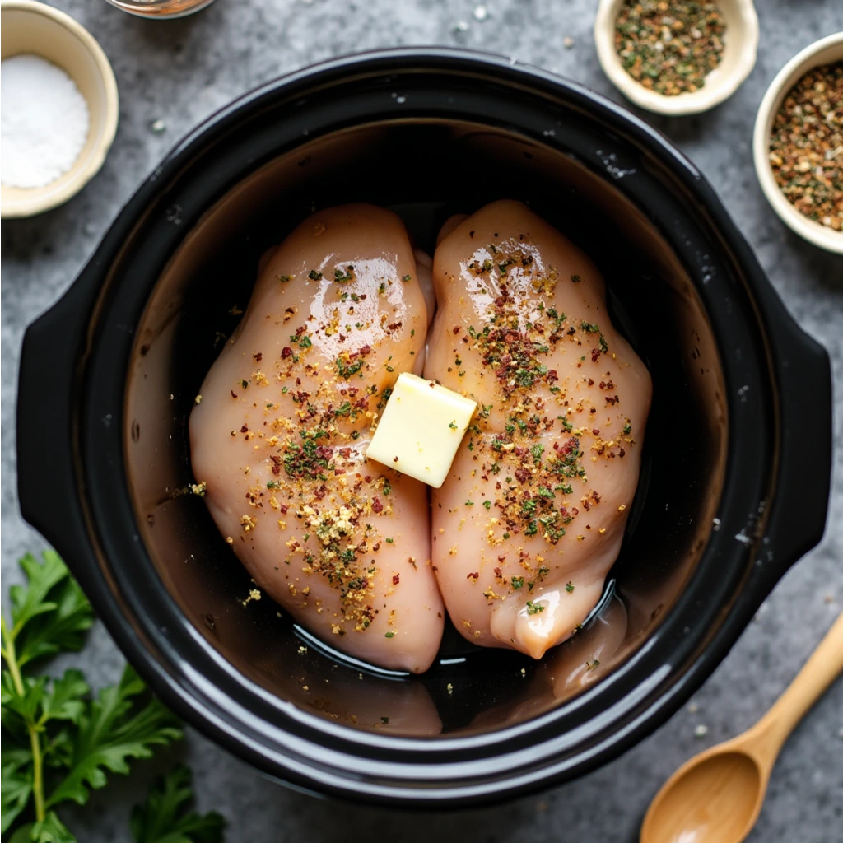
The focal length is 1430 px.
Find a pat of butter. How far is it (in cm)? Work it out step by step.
Pixel: (421, 429)
Edge pixels: (402, 472), (440, 385)
Size in pixels = √((440 - 402)² + (472 - 385)²) = 95 px
True size ≈ 4.0 cm
Distance = focal length × true size / size in pixels = 1430 × 4.0 / 95 = 60.2 cm
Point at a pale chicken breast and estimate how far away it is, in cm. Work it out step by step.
Pixel: (321, 437)
Edge pixels: (311, 218), (345, 650)
Size in pixels = √((345 - 311)² + (650 - 218)²) = 433 px
True size ≈ 18.5 cm
Distance = focal length × true size / size in pixels = 1430 × 18.5 / 433 = 61.1 cm
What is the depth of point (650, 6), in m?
0.69
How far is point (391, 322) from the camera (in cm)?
61.0
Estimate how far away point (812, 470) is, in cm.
53.2
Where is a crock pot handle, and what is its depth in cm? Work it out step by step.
Pixel: (55, 421)
Edge pixels: (77, 577), (93, 261)
Size in pixels = √((93 - 77)² + (577 - 261)²) = 316 px
True size ≈ 11.9 cm
Distance = focal length × true size / size in pixels = 1430 × 11.9 / 316 = 53.9 cm
